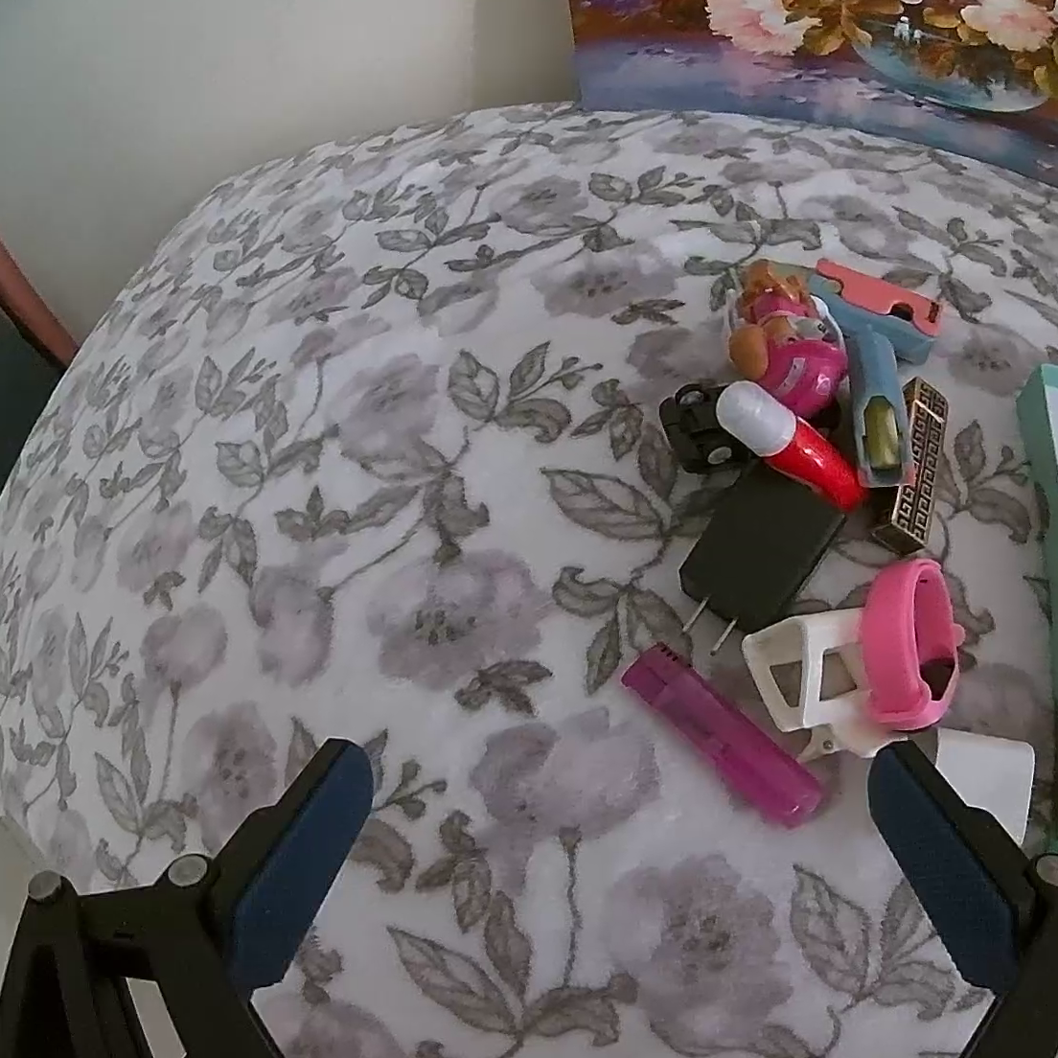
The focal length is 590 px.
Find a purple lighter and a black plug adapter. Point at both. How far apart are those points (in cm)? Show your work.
Purple lighter: at (721, 747), depth ≈ 19.0 cm
Black plug adapter: at (759, 546), depth ≈ 19.7 cm
Gap in the image plane ≈ 6.9 cm
Depth gap = 19.7 - 19.0 = 0.7 cm
Total distance = √(gap in the image plane² + depth gap²) = √(6.9² + 0.7²) = 6.9 cm
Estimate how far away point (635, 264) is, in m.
0.29
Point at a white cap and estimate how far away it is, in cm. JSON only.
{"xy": [757, 416], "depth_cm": 18.2}
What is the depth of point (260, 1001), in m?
0.17
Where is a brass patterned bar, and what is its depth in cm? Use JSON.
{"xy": [912, 470], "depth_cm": 19.4}
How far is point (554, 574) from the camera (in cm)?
23.0
